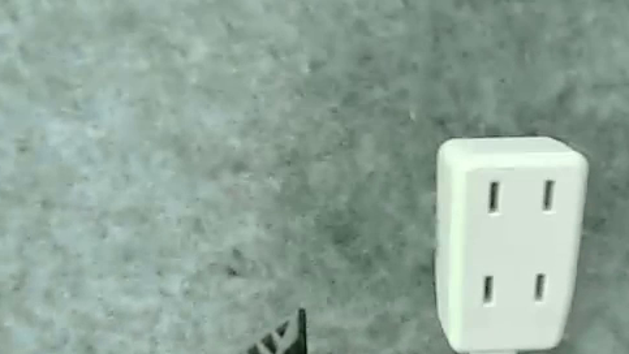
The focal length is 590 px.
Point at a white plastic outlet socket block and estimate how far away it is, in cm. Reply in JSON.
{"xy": [512, 191], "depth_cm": 11.7}
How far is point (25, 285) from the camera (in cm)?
13.3
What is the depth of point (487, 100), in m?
0.131
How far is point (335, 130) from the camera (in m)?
0.130
